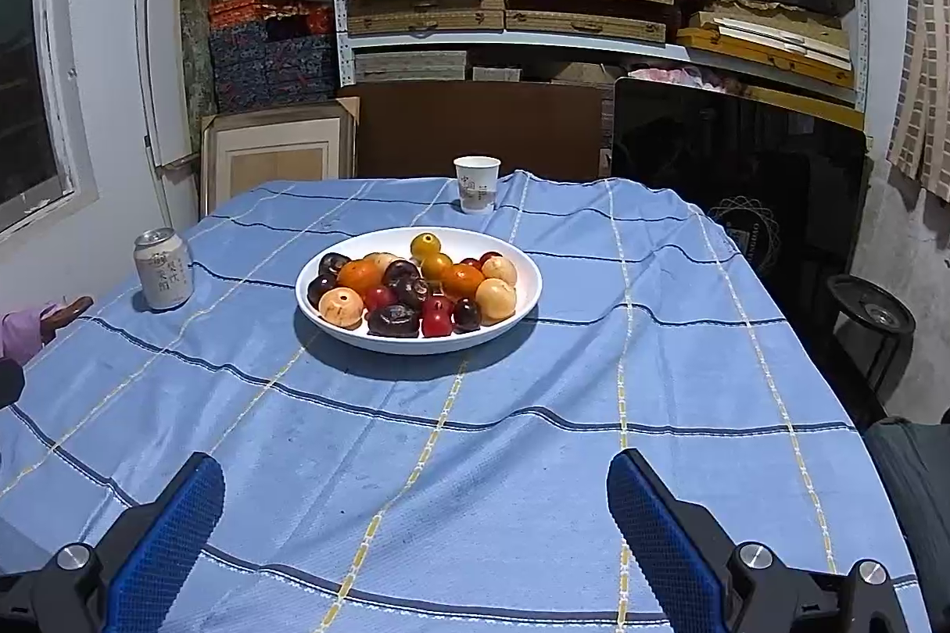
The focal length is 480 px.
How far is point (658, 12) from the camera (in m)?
1.184
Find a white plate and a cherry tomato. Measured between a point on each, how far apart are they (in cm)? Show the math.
White plate: pixel (529, 291), depth ≈ 49.2 cm
Cherry tomato: pixel (377, 298), depth ≈ 47.7 cm
Gap in the image plane ≈ 15.7 cm
Depth gap = 49.2 - 47.7 = 1.5 cm
Total distance = √(gap in the image plane² + depth gap²) = √(15.7² + 1.5²) = 15.8 cm
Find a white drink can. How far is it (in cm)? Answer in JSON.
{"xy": [160, 255], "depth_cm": 50.9}
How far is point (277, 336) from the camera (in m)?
0.484
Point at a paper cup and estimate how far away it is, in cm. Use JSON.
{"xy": [477, 170], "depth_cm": 71.3}
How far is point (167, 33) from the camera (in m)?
1.401
